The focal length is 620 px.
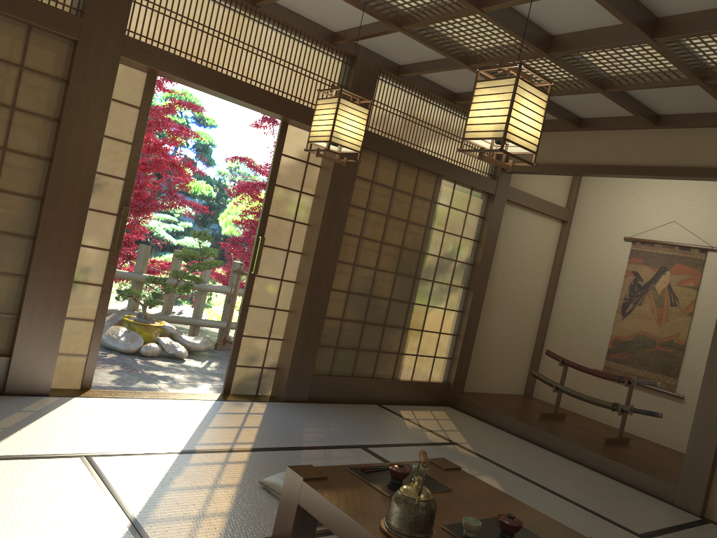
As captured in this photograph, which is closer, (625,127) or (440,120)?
(625,127)

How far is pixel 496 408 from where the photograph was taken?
241 inches

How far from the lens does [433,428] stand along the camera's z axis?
5.32 m

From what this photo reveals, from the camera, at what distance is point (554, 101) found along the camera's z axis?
17.8ft

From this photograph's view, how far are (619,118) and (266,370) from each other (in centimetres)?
376

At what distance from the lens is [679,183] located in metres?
6.38

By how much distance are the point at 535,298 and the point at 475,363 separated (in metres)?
1.15

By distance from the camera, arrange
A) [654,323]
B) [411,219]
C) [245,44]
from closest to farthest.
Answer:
1. [245,44]
2. [411,219]
3. [654,323]

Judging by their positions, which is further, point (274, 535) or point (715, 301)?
point (715, 301)

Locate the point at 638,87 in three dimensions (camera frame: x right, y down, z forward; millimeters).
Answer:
(1992, -1294, 4422)

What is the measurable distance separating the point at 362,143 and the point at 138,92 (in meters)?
1.81

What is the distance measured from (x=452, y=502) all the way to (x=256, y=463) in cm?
135

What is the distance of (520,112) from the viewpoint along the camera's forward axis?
2.43 meters

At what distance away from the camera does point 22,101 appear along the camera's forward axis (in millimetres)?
3739

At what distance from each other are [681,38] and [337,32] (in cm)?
248

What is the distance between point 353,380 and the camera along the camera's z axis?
5.62 metres

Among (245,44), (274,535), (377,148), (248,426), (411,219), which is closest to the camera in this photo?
(274,535)

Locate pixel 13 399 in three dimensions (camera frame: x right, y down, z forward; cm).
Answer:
(-209, 79, 377)

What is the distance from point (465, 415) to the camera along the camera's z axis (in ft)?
20.0

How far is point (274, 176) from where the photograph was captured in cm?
498

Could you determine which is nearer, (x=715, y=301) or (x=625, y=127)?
(x=625, y=127)

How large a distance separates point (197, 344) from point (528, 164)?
4.89 meters

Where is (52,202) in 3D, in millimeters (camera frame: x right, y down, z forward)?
(-1891, -414, 3841)
